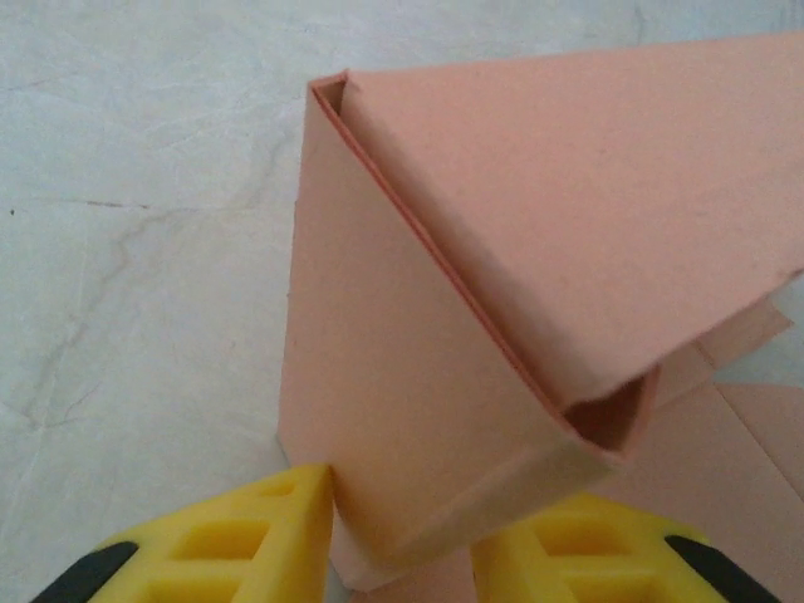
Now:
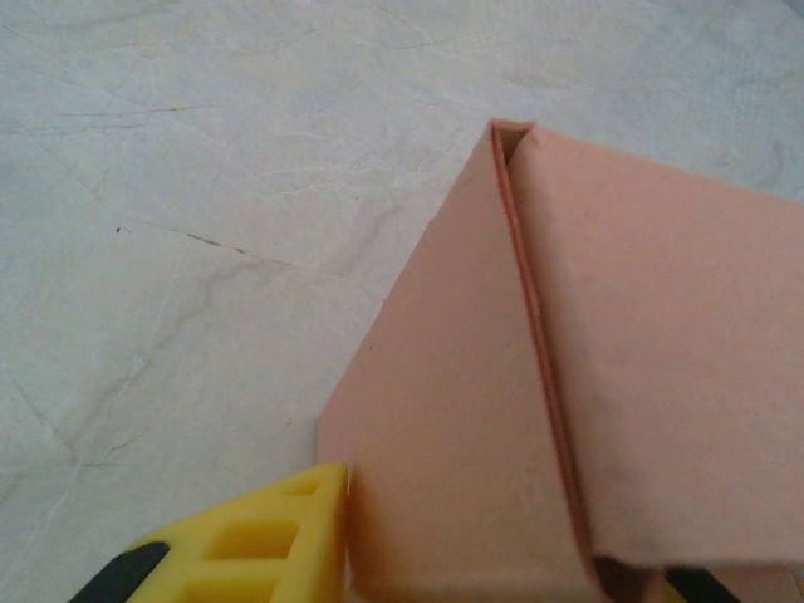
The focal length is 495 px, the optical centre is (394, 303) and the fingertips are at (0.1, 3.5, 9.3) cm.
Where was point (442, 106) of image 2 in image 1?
[312, 31]
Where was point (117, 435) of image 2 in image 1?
[71, 393]
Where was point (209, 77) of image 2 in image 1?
[61, 43]
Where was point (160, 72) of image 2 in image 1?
[6, 47]
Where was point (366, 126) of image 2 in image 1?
[240, 64]
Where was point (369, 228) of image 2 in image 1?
[267, 159]
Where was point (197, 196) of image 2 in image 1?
[86, 164]
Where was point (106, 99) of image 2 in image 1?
out of view
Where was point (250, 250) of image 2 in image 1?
[154, 204]
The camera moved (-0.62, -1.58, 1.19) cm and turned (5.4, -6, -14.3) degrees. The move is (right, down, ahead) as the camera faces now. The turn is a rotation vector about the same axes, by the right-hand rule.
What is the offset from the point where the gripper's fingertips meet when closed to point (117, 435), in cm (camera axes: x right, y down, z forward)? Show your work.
Match in image 1: (71, 393)
Lens distortion: small
With the camera's turn undone = (71, 393) rotated by (-5.4, 6, 14.3) degrees = (119, 361)
Shift in y = 361 − 435 = -74 px
Pixels from centre = 361 − 303 = 58 px
Depth = (focal length × move down − pixels from centre × move ahead) / shift = (495 × (-1.58) − 58 × 1.19) / (-74) = (-782.1 − 69.02) / (-74) = -851.12 / (-74) = 11.5 cm
Right of the camera = (x − centre x) × depth / focal length = (117 − 394) × 11.5 / 495 = -6.4 cm
Down from the camera = (y − centre y) × depth / focal length = (435 − 303) × 11.5 / 495 = 3.1 cm
From the fingertips = (right, down, depth) − fingertips = (-6.4, 3.1, 11.5) − (0.1, 3.5, 9.3) = (-6.5, -0.4, 2.2) cm
Is that point where the fingertips would close? no
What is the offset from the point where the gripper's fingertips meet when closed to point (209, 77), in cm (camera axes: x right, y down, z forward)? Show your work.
Match in image 1: (61, 43)
Lens distortion: small, but there's too little parallax to triangulate reliably
Depth by eye ≈ 18.7 cm
Right of the camera = (x − centre x) × depth / focal length = (209 − 394) × 18.7 / 495 = -7.0 cm
Down from the camera = (y − centre y) × depth / focal length = (77 − 303) × 18.7 / 495 = -8.5 cm
From the fingertips = (right, down, depth) − fingertips = (-7.0, -8.5, 18.7) − (0.1, 3.5, 9.3) = (-7.1, -12.0, 9.4) cm
Is that point where the fingertips would close? no
